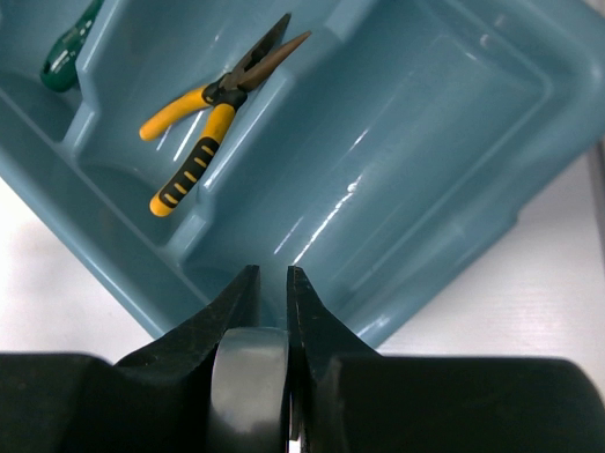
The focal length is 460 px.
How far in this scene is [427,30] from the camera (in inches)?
10.72

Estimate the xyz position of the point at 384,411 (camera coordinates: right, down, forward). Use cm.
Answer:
(0.6, 1.3, 3.2)

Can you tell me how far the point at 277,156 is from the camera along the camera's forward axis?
28.9 centimetres

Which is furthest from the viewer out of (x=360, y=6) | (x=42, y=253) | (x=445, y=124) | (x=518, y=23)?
(x=42, y=253)

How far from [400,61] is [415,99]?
26mm

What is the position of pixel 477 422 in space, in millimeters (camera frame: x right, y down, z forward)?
(12, 13, 32)

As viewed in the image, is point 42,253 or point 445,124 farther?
point 42,253

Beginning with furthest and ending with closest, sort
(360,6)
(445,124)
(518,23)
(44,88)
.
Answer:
(44,88), (445,124), (360,6), (518,23)

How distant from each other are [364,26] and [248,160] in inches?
3.99

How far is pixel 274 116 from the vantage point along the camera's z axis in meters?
0.26

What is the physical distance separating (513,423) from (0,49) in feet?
1.46

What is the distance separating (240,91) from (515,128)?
0.546 feet

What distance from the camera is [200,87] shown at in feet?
1.07

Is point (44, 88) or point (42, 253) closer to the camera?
point (44, 88)

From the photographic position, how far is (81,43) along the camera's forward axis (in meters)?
0.35

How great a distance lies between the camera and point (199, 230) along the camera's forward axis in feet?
1.05

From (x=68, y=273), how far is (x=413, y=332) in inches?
13.43

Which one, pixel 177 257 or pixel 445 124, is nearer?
pixel 445 124

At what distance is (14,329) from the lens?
507 mm

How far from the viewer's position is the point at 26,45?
36.3cm

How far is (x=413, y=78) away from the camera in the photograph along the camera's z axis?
0.28 metres

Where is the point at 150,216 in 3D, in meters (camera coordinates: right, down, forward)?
(-0.118, -0.008, 0.348)

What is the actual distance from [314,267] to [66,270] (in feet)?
0.90
